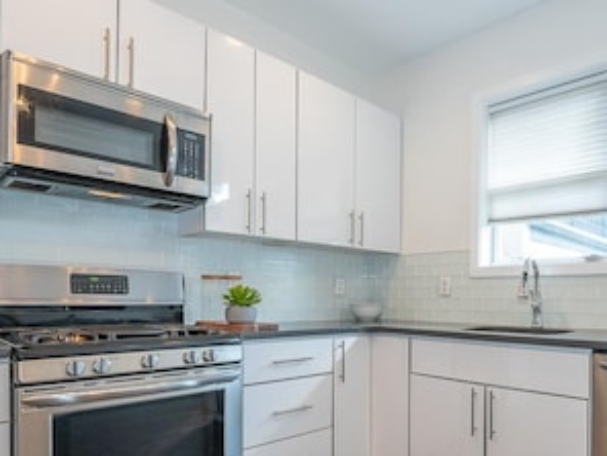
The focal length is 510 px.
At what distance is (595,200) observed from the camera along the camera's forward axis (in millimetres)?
2550

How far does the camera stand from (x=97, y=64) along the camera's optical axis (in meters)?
2.34

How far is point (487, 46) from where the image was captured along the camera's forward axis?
317 cm

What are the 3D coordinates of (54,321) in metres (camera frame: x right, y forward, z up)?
(-1.02, 2.34, -0.42)

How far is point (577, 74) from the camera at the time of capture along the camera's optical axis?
8.80ft

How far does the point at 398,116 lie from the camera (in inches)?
144

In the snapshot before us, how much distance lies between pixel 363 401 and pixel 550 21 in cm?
236

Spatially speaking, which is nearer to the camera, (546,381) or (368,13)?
(546,381)

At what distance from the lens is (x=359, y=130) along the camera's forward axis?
3.32 metres

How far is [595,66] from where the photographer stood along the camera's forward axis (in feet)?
8.47

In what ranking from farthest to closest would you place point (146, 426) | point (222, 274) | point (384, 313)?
point (384, 313)
point (222, 274)
point (146, 426)

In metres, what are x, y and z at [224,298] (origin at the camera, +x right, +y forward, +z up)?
(-0.38, 2.72, -0.39)

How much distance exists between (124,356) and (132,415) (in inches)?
8.7

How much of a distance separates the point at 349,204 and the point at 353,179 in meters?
0.16

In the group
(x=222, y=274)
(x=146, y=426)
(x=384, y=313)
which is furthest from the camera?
(x=384, y=313)

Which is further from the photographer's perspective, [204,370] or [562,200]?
[562,200]

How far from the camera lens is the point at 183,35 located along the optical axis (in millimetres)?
2586

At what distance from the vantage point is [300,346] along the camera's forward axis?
8.16 ft

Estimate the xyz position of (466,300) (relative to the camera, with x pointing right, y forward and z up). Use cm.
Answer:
(104, 302, -46)

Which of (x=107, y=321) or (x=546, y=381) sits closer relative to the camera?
(x=546, y=381)

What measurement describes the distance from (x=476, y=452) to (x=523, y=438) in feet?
0.91

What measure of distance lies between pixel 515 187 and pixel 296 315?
1577 millimetres

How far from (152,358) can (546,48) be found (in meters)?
2.59
